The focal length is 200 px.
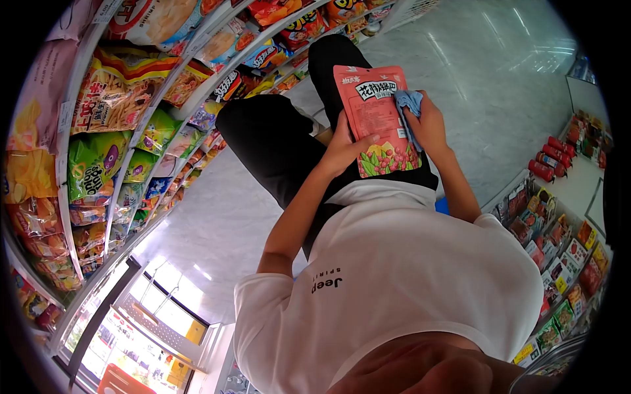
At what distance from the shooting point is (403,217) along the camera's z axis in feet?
1.030

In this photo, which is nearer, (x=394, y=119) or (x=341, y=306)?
(x=341, y=306)

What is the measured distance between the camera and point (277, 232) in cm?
43.0

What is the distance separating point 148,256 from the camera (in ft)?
5.897

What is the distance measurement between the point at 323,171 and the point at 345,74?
219 millimetres

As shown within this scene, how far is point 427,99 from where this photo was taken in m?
0.313

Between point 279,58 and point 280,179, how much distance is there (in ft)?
1.266

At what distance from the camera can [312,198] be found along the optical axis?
41.1cm

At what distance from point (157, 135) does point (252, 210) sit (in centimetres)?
99.4

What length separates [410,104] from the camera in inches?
12.98

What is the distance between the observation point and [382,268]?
0.246 meters

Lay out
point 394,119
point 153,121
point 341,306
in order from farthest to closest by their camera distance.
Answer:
point 153,121, point 394,119, point 341,306

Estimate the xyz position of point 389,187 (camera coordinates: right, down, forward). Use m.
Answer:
(0.171, -0.026, 0.413)

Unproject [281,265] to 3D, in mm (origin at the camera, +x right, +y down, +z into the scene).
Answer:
(-62, 143, 416)

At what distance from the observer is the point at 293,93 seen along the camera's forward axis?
103.5 cm

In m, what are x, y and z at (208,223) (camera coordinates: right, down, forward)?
(-0.824, 0.196, 1.483)

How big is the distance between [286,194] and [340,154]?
181mm

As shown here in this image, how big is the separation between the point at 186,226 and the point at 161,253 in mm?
785

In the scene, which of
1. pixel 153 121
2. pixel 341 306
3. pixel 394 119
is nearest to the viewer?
pixel 341 306

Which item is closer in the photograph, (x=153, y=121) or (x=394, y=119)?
(x=394, y=119)

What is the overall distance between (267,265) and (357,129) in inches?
13.54

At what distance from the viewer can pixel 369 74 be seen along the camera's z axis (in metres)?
0.375
